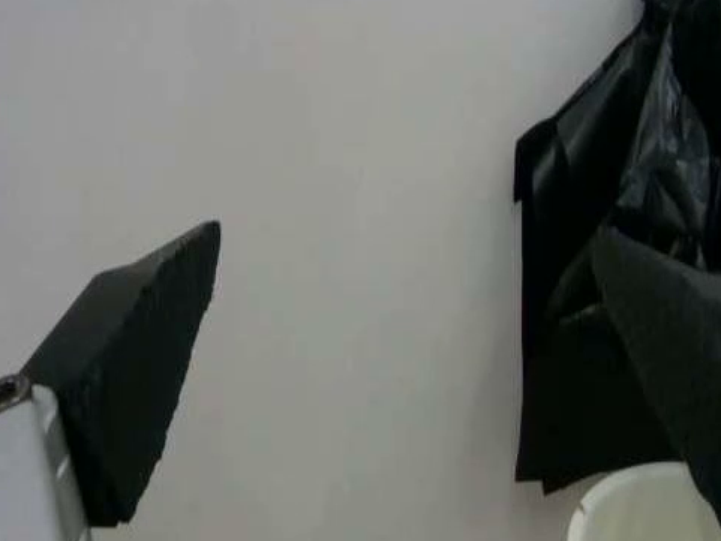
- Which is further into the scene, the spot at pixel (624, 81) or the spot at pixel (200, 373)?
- The spot at pixel (200, 373) lies farther out.
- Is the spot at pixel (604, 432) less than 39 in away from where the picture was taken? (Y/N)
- Y.
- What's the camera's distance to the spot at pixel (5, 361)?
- 21.1 in.
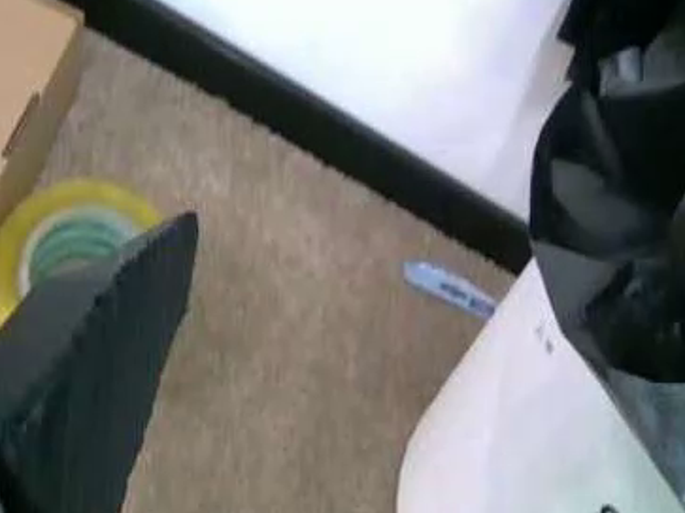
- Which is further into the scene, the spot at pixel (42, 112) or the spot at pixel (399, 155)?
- The spot at pixel (399, 155) lies farther out.
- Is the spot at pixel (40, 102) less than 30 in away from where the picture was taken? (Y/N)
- Y.
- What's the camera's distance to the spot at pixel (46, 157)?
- 18.6 in.
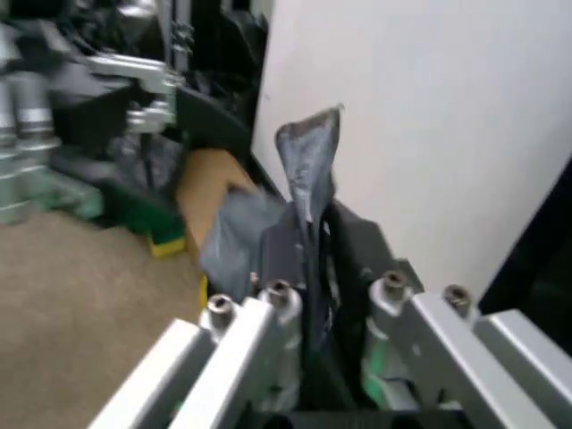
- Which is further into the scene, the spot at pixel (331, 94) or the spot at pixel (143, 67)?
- The spot at pixel (331, 94) lies farther out.
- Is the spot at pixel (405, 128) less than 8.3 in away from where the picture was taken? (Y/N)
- N.
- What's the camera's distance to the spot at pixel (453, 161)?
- 15.5 in.
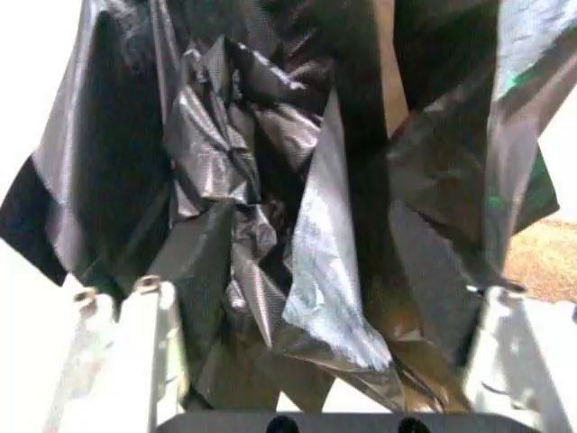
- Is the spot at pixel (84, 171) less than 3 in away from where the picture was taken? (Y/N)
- N.
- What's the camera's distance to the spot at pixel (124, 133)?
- 7.2 in.
